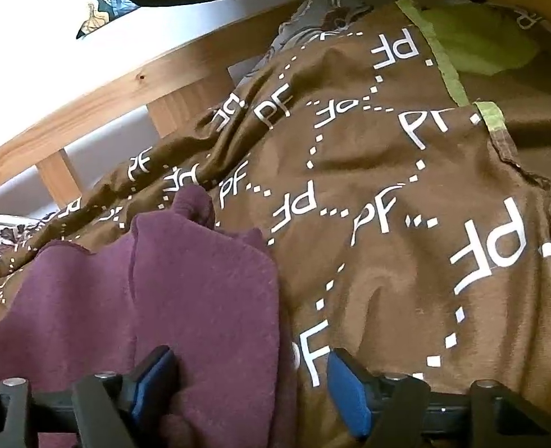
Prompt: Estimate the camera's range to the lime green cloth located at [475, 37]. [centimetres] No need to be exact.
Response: 25 centimetres

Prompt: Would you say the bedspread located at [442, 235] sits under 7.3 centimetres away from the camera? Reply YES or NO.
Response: NO

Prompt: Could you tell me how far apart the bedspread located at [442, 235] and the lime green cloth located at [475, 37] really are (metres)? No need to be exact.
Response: 0.19 metres

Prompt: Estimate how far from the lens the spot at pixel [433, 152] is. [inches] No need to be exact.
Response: 8 inches

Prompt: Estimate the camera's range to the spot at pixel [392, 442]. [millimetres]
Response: 63 millimetres

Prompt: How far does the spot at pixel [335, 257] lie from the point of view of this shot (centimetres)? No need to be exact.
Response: 20 centimetres

